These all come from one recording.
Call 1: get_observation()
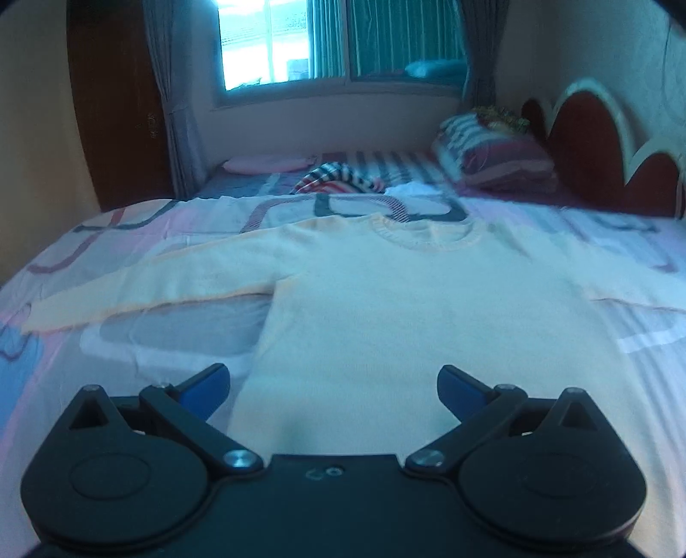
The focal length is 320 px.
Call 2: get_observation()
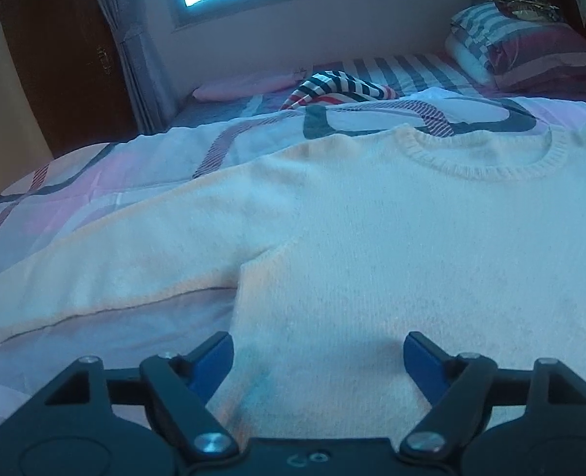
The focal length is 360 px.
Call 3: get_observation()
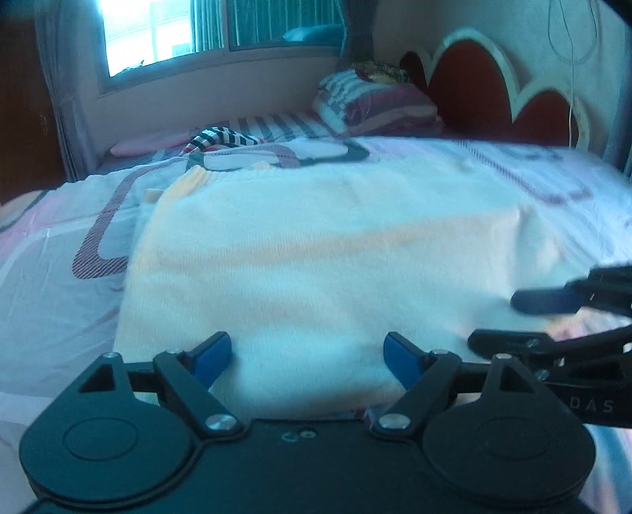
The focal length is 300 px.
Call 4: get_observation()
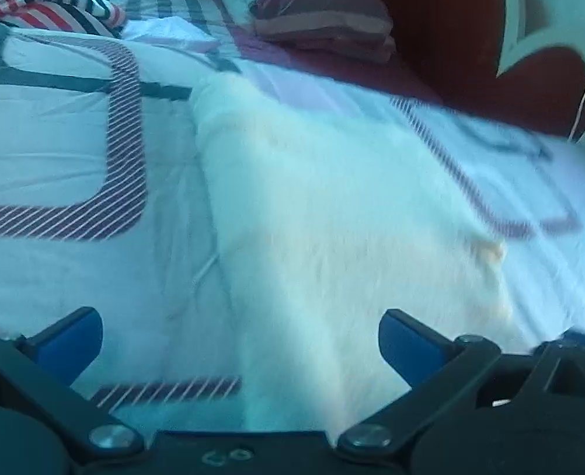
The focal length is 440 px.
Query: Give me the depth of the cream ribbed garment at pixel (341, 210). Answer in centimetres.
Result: 24.8 centimetres.
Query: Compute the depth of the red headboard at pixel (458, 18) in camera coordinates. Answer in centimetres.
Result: 125.1 centimetres.
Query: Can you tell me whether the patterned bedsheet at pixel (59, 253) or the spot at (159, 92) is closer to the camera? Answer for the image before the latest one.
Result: The patterned bedsheet at pixel (59, 253).
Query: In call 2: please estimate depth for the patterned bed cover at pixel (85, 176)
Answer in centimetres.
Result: 42.1 centimetres.
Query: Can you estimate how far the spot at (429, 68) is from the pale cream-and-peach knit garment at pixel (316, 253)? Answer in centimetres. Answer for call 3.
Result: 173.7 centimetres.
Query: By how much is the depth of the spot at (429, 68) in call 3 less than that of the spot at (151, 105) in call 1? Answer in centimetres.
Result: 24.1 centimetres.
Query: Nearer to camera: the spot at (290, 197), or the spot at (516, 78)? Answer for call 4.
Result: The spot at (290, 197).
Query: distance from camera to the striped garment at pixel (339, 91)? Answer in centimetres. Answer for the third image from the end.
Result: 81.2 centimetres.
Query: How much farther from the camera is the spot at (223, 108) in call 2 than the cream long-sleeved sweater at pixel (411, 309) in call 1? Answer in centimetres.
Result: 112.2 centimetres.
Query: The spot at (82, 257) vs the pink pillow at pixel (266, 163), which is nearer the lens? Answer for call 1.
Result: The spot at (82, 257).
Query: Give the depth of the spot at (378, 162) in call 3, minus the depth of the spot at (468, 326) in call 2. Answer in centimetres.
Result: 19.8 centimetres.
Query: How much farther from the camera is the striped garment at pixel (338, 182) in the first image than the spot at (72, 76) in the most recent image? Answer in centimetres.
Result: 65.7 centimetres.
